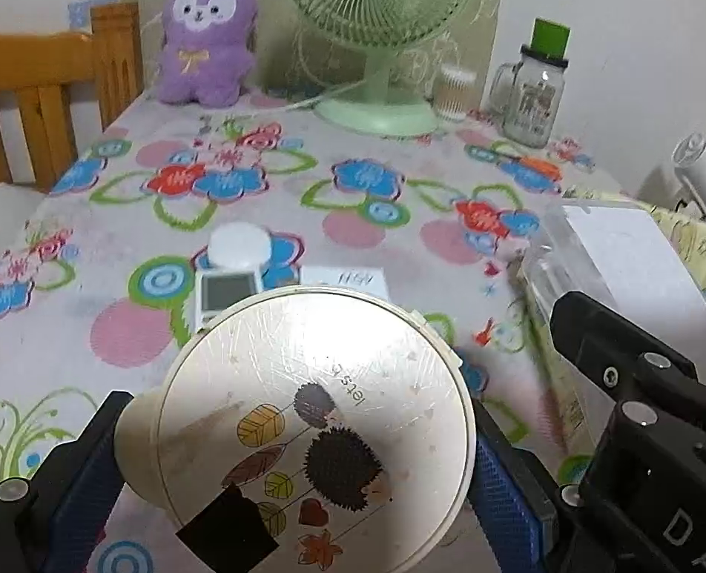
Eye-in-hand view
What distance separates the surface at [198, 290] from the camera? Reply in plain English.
That's 273 millimeters.
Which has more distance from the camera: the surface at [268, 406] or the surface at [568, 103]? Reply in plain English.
Farther: the surface at [568, 103]
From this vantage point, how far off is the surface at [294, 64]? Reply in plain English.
That's 640 millimeters.
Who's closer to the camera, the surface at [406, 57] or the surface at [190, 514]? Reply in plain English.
The surface at [190, 514], by the look of it.
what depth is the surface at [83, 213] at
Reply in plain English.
The camera is 347 millimeters from the surface at [83, 213].
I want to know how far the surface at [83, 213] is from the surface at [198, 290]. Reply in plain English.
approx 172 millimeters
